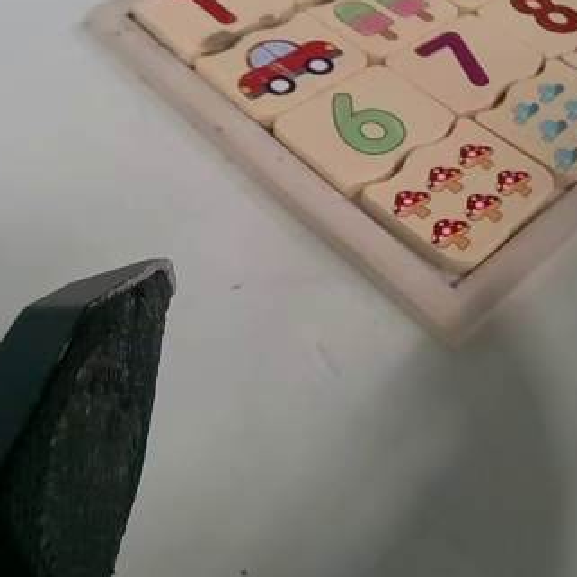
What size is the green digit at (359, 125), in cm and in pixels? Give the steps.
Real size ≈ 1.7 cm
Opposite edges: (334, 114), (399, 143)
Size in pixels = √((399 − 334)² + (143 − 114)²) = 71 px
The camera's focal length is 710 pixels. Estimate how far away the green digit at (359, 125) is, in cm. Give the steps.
Distance from the camera = focal length × real size / size in pixels = 710 × 1.7 / 71 = 17.0 cm
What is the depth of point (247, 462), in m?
0.112
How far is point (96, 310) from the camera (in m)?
0.074
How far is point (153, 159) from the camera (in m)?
0.153
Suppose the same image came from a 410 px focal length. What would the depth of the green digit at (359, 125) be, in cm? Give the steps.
Distance from the camera = focal length × real size / size in pixels = 410 × 1.7 / 71 = 9.8 cm
